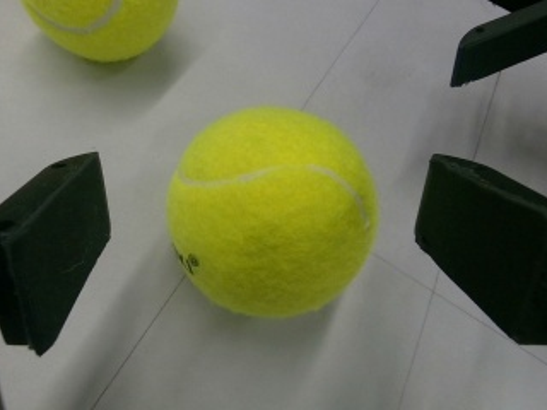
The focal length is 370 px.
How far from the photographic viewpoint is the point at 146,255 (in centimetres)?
13.7

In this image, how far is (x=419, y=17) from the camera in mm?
267

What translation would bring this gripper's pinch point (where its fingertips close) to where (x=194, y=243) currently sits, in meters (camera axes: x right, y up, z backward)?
(-0.016, -0.015, 0.009)

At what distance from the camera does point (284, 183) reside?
0.093m

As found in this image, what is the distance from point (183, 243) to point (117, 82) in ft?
0.351

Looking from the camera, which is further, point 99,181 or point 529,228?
point 99,181

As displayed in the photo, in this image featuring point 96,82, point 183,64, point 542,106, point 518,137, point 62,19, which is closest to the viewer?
point 62,19

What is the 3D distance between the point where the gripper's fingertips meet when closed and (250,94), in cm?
9.7

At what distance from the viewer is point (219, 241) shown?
0.310ft

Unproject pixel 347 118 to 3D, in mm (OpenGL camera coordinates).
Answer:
(39, 46, -202)

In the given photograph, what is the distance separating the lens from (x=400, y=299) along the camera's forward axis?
6.38 inches

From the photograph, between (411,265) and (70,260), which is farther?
(411,265)

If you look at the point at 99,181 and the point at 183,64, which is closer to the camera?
the point at 99,181

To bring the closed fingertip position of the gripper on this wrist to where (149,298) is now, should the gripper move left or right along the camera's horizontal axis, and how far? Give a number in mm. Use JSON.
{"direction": "left", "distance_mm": 39}

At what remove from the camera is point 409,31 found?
256 millimetres

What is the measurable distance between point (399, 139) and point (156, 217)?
0.136 metres

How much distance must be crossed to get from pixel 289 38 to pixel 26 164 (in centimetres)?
15.7

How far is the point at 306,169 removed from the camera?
3.73 inches

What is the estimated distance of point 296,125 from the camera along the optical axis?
103mm

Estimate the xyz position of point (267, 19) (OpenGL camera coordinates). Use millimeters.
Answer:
(-4, 111, -221)

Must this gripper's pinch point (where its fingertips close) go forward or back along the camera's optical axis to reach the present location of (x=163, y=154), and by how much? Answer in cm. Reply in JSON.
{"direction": "forward", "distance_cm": 5.1}

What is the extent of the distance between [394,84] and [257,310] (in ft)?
0.575

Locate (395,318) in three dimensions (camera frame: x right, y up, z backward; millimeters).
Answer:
(50, -47, -157)

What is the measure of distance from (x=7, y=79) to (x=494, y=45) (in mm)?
211

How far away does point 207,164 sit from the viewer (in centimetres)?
9.9

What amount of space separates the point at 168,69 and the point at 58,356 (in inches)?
5.36

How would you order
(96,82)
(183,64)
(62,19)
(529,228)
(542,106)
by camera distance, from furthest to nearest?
1. (542,106)
2. (183,64)
3. (96,82)
4. (62,19)
5. (529,228)
